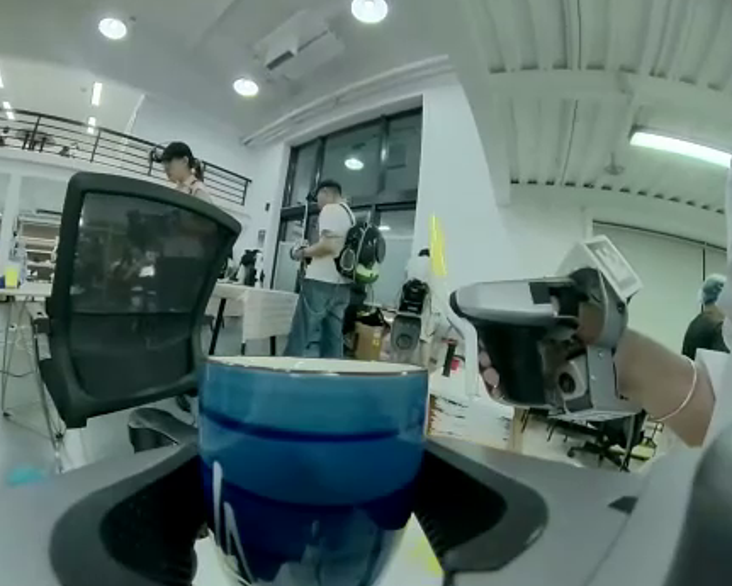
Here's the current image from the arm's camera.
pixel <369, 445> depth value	71 millimeters
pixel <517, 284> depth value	198 millimeters
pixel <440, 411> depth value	1011 millimeters
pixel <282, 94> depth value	4530 millimeters
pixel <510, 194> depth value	3151 millimeters
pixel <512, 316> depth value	190 millimeters
